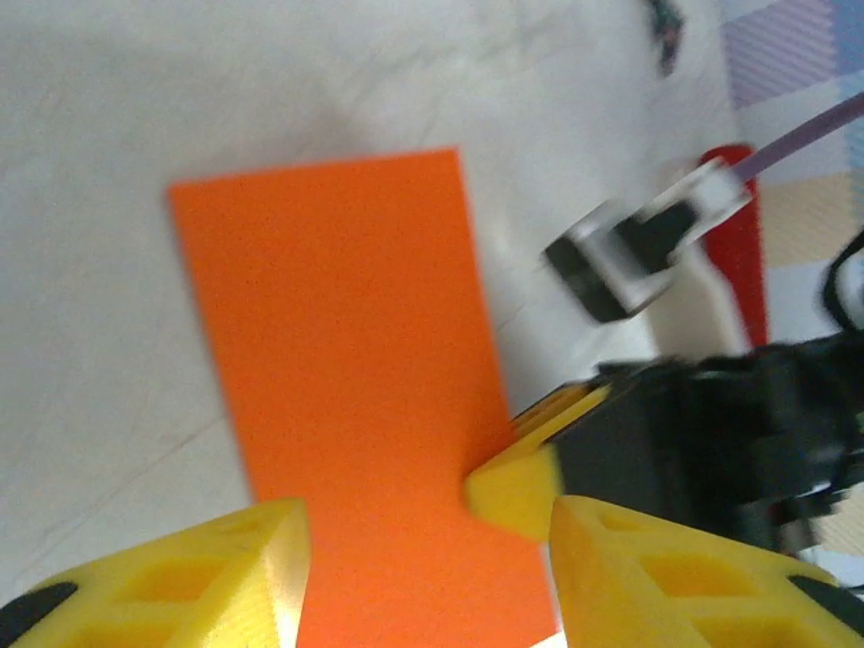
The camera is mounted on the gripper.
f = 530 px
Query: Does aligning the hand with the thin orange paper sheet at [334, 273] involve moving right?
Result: nope
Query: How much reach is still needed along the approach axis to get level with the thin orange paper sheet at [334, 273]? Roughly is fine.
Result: 9 centimeters
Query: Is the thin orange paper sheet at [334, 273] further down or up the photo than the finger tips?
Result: up
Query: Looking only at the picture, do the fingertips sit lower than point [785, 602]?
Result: nope
